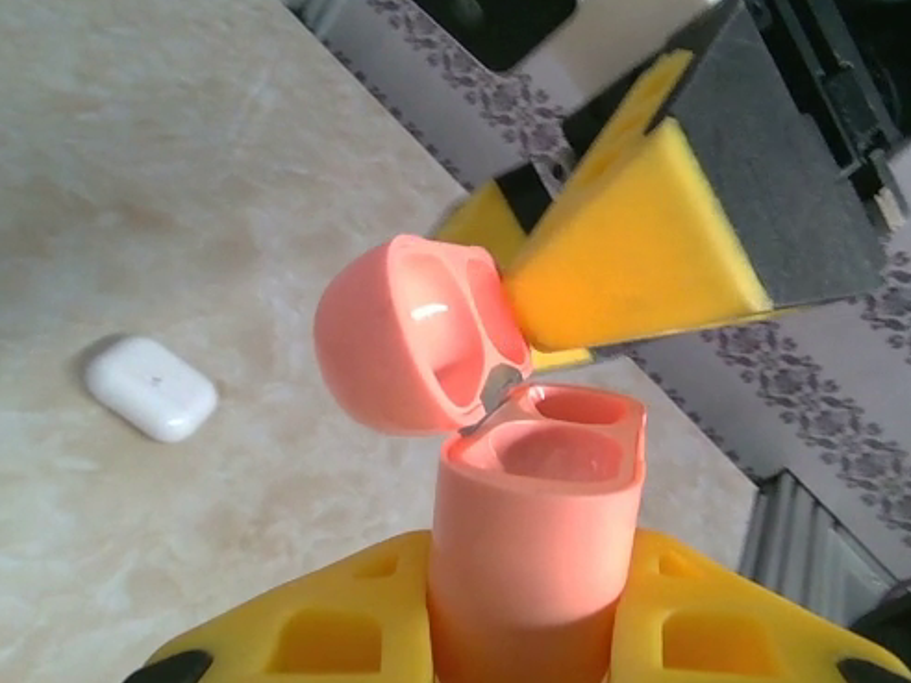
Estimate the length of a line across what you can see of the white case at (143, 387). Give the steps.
Physical size ≈ 4.0 cm
Edges: (122, 417), (169, 351)
Size in pixels = √((169 − 122)² + (417 − 351)²) = 81 px
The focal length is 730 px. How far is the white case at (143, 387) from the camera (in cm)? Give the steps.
Depth = focal length × physical size / size in pixels = 730 × 4.0 / 81 = 36.0 cm
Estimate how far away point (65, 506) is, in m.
0.322
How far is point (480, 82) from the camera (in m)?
0.772
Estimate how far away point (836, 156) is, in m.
0.152
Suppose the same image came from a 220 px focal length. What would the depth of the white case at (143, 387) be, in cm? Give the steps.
Depth = focal length × physical size / size in pixels = 220 × 4.0 / 81 = 10.9 cm
